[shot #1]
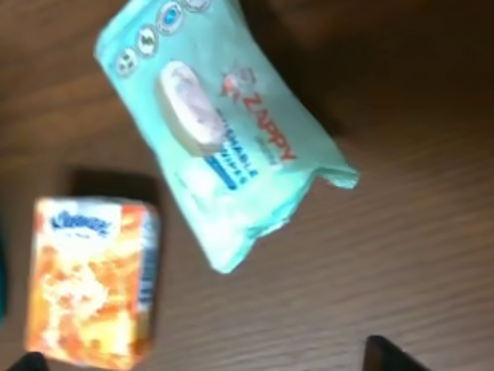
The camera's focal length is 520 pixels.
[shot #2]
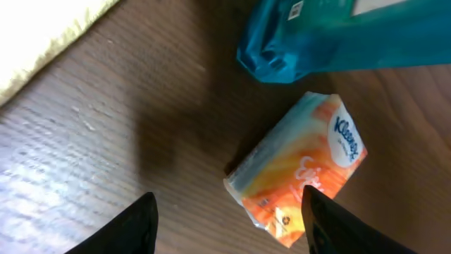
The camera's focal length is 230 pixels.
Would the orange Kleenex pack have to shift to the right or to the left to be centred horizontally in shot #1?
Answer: Right.
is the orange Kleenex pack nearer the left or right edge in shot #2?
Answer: Right.
